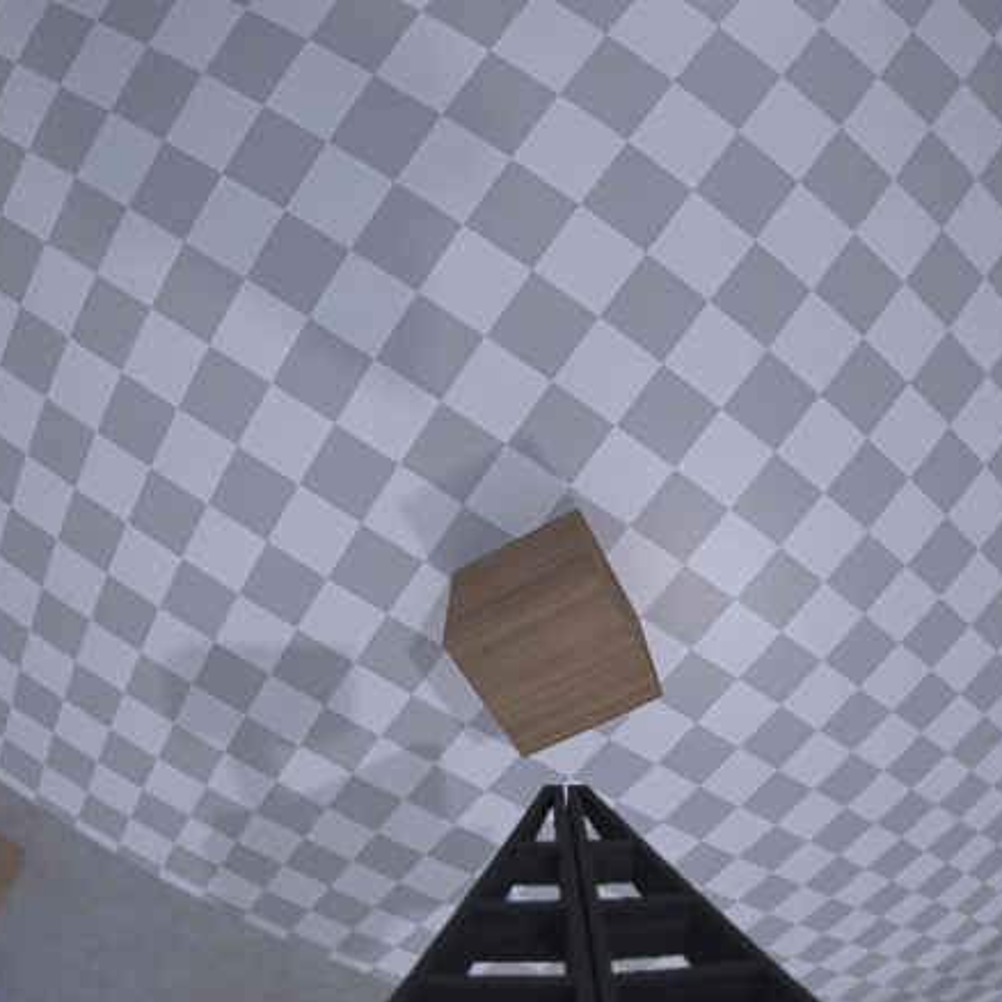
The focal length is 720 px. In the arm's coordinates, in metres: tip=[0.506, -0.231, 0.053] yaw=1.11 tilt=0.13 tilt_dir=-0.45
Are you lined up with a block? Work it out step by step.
Block: at (550, 637)
Going straight down, the gripper lands at: (549, 635)
Error right in the image ≈ 0.000 m
Error up in the image ≈ 0.000 m
Image right, in the arm's axes = (cos(yaw), sin(yaw)) = (cos(1.11), sin(1.11)) = (0.445, 0.896)
Image up, in the arm's axes = (-sin(yaw), cos(yaw)) = (-0.896, 0.445)
Move = error right * image right + error up * image up = 0.000 * (0.445, 0.896) + 0.000 * (-0.896, 0.445) = (0.000, 0.000) m
Goal = tip + move = (0.506, -0.231) + (0.000, 0.000) = (0.506, -0.231) m
Distance to move = sqrt(0.000^2 + 0.000^2) = 0.000 m
Lined up (within 0.02 m)? 0.000 < 0.02, so yes
